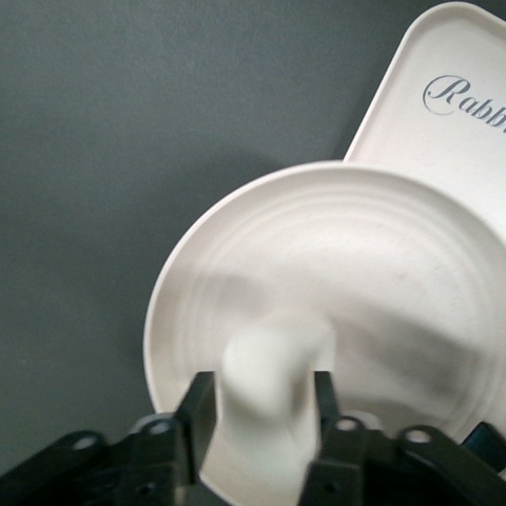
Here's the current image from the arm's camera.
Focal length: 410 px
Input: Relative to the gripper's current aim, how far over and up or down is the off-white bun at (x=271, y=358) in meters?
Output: 0.001 metres to the right, then 0.012 metres up
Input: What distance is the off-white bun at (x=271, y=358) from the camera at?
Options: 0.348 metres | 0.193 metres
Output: 0.193 metres
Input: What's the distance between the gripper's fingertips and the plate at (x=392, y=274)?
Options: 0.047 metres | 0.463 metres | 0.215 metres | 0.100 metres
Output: 0.100 metres
